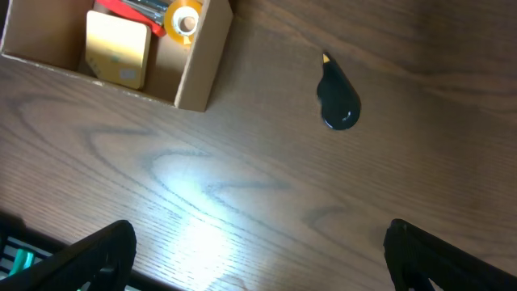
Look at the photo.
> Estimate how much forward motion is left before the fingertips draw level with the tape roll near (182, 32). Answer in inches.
about 11.3 in
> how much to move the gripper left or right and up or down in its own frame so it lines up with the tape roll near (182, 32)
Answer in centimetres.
9.5 cm left, then 6.2 cm up
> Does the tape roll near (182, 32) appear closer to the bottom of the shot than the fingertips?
no
